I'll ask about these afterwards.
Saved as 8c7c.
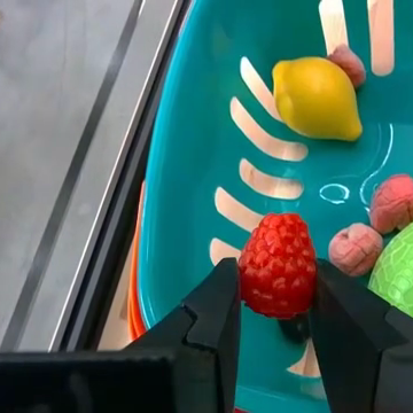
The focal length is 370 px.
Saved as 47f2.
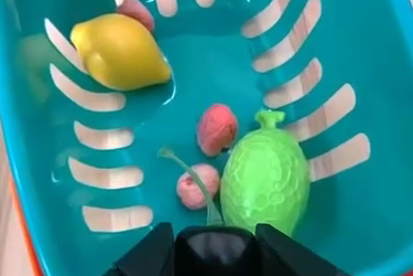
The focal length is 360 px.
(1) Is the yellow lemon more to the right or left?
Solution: left
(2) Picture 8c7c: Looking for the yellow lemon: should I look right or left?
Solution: right
